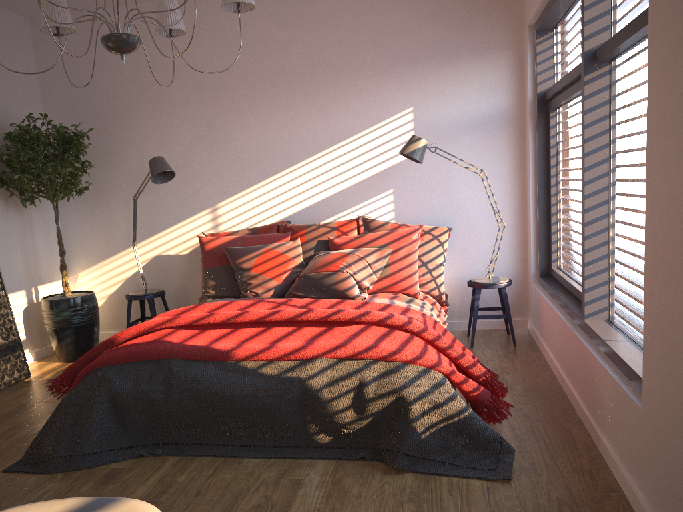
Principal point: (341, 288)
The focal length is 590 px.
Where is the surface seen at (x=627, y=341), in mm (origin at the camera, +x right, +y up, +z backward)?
(1342, -247, -2773)

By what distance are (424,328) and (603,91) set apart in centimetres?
149

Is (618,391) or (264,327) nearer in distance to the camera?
(618,391)

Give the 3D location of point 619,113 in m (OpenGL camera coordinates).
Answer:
(1.33, 0.84, -2.83)

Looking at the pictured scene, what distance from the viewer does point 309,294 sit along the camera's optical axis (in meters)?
4.08

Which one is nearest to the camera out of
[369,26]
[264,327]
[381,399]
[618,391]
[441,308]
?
[618,391]

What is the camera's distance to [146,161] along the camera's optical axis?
5.22m

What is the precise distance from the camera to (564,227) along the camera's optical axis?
4197mm

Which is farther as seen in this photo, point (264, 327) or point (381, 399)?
point (264, 327)

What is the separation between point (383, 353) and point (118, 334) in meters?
1.53

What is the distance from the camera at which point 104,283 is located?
550 centimetres

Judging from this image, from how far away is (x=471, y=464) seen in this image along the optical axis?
2625 mm

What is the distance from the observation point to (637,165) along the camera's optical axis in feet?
8.53

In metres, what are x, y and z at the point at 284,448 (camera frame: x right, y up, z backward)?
(-0.28, -0.79, -2.91)

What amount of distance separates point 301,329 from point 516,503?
4.57 ft

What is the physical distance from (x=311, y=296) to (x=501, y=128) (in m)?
2.09

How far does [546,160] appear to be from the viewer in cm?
445

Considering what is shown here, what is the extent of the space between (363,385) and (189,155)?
3.17m

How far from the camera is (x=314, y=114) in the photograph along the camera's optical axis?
4.91 meters

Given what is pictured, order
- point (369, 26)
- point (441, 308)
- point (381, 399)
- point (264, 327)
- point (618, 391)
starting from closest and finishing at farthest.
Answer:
point (618, 391)
point (381, 399)
point (264, 327)
point (441, 308)
point (369, 26)

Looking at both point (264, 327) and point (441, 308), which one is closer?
point (264, 327)

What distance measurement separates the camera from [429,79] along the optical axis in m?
4.72

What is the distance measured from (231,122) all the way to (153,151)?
2.49 ft
